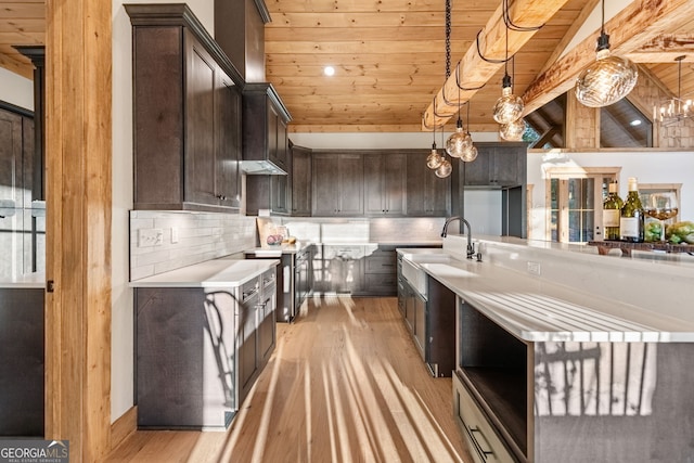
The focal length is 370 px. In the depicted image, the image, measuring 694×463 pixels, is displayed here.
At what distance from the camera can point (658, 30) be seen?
11.4 feet

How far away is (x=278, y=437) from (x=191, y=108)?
2.08 meters

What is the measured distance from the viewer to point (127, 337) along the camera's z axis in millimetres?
2207

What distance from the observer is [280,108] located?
159 inches

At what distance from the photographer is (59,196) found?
73.0 inches

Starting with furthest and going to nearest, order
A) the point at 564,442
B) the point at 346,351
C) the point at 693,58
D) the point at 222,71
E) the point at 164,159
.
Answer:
1. the point at 693,58
2. the point at 346,351
3. the point at 222,71
4. the point at 164,159
5. the point at 564,442

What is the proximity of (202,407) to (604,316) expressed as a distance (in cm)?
219

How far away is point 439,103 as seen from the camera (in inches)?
174

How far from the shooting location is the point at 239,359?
2371 millimetres

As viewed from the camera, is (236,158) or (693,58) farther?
(693,58)

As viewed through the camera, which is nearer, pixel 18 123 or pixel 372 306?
pixel 18 123

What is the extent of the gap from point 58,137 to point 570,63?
219 inches

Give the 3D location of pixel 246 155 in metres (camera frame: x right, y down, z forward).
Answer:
(-0.95, -0.72, 3.50)

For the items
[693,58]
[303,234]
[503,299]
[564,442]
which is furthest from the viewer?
[303,234]

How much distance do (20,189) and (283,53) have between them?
3655 millimetres

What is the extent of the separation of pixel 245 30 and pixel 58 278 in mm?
2822

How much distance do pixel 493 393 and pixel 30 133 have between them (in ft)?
13.8

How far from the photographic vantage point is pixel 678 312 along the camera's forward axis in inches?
55.5

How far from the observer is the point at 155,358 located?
2.26 meters

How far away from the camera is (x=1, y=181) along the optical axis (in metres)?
3.15

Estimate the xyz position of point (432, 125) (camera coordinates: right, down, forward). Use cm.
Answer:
(119, -149, 520)

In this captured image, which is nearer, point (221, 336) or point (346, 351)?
point (221, 336)

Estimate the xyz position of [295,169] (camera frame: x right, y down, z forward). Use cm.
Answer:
(-86, -104, 623)
